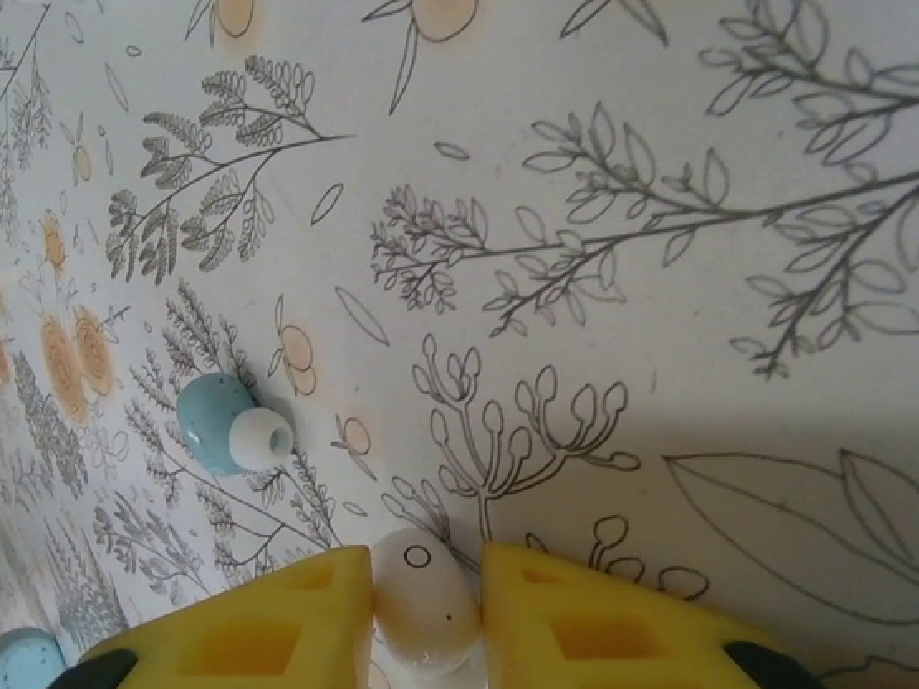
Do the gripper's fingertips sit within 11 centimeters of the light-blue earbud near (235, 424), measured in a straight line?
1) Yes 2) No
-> 1
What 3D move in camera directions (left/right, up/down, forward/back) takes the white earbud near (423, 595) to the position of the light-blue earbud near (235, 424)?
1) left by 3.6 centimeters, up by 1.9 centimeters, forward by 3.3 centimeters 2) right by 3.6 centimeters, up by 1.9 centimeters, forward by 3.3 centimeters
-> 1
